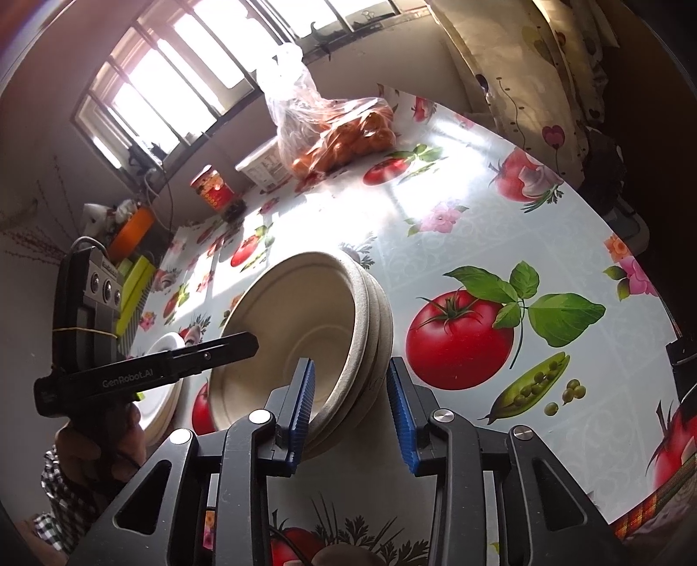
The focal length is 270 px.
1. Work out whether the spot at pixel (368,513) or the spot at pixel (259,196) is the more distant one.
The spot at pixel (259,196)
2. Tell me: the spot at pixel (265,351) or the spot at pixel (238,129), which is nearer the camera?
The spot at pixel (265,351)
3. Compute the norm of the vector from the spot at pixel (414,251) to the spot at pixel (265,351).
Approx. 6 in
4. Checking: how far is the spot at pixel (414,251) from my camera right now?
Approx. 8 in
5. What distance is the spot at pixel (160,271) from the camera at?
Approx. 23 in
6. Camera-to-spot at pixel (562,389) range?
Approx. 4 in
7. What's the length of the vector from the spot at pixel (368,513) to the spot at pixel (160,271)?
Approx. 28 in
